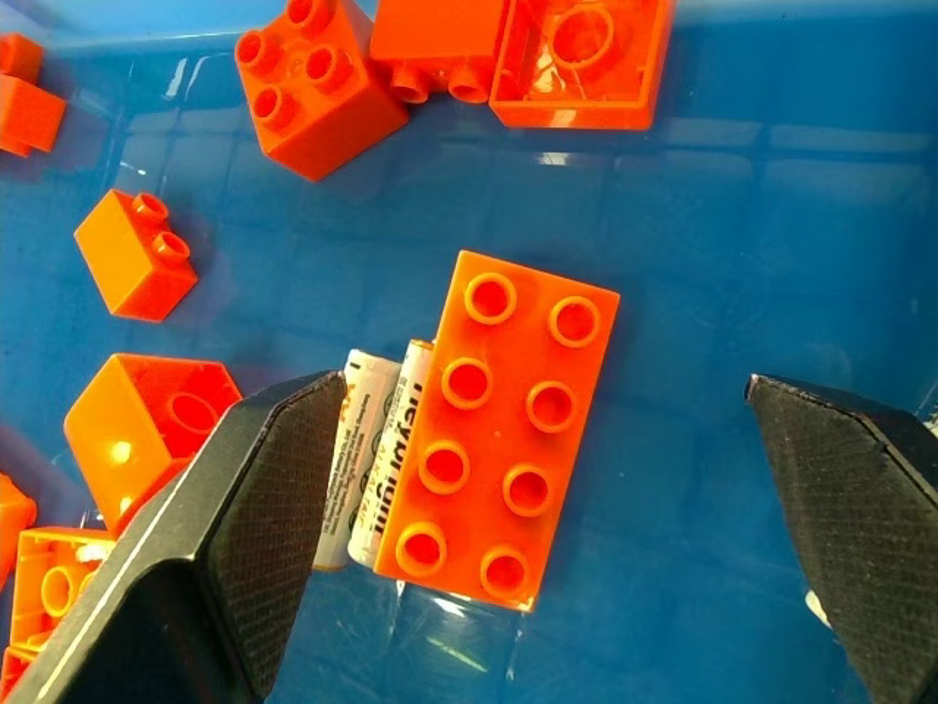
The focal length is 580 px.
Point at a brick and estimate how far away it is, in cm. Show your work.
Pixel: (500, 426)
Opposite edges: (450, 593), (541, 271)
Apparent span = √((541 − 450)² + (593 − 271)²) = 335 px
Physical span ≈ 6.1 cm
Depth = focal length × physical span / apparent span = 580 × 6.1 / 335 = 10.6 cm
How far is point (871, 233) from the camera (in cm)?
10.3
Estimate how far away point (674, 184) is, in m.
0.115
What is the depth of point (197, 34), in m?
0.180
